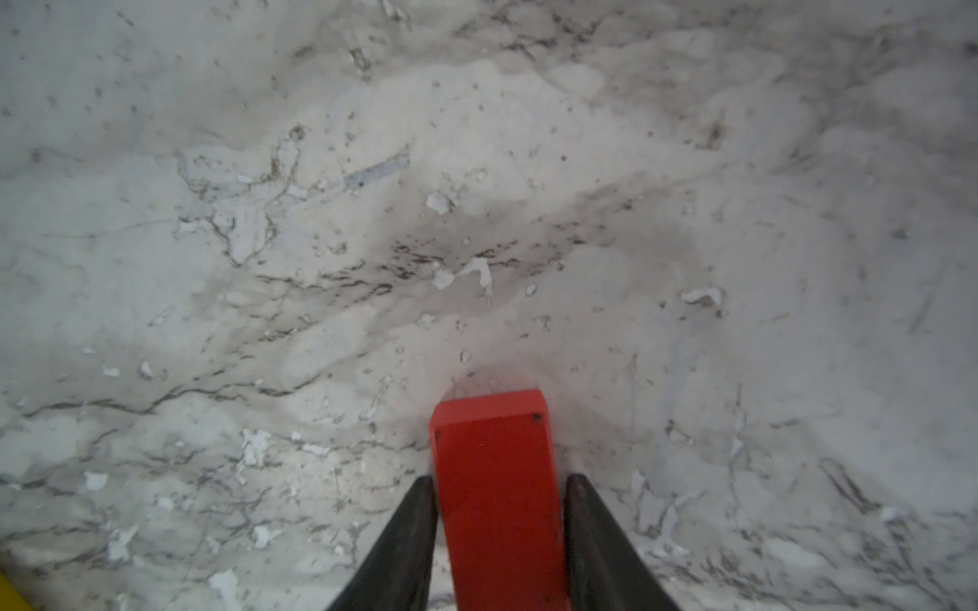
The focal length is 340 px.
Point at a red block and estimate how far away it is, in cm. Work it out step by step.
Pixel: (490, 434)
Opposite edges: (442, 514), (559, 499)
Apparent size = √((559 − 442)² + (514 − 499)²) = 118 px
Physical size ≈ 2.9 cm
Distance = focal length × physical size ÷ apparent size = 340 × 2.9 ÷ 118 = 8.4 cm
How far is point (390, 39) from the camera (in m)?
0.087
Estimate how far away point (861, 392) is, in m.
0.096
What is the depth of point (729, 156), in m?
0.090
